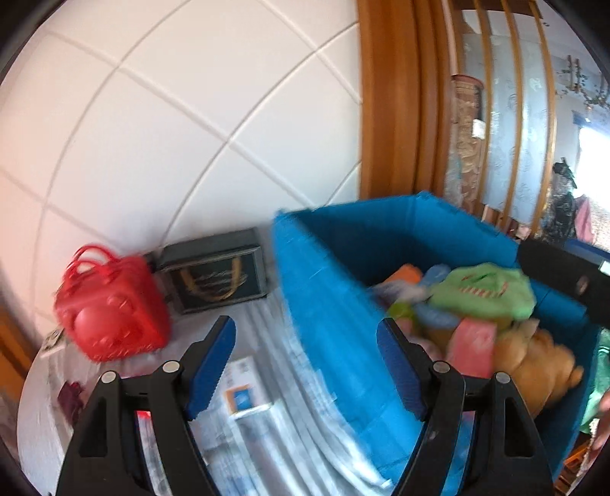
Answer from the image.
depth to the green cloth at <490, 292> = 0.273 metres
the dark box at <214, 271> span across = 0.196 metres
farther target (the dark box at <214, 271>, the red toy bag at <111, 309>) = the dark box
